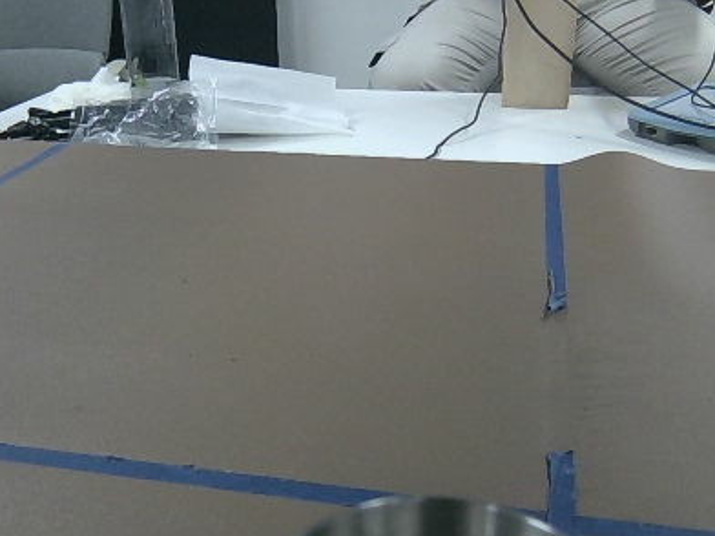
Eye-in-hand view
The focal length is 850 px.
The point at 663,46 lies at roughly 142.7 centimeters from the camera.
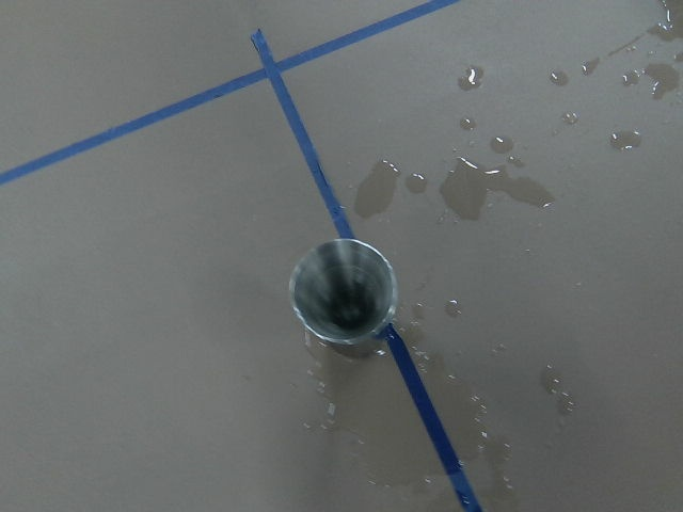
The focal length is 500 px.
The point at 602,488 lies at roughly 30.0 centimeters from the camera.
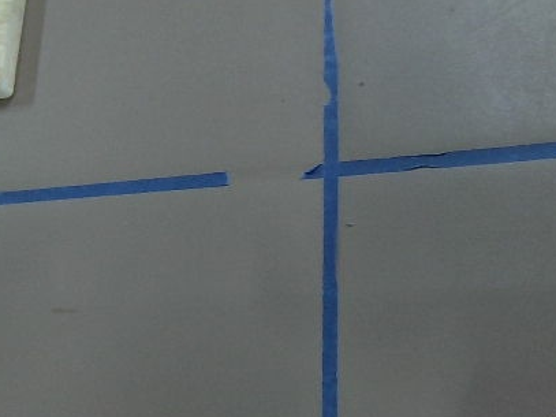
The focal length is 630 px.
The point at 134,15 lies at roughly 49.6 centimeters from the camera.
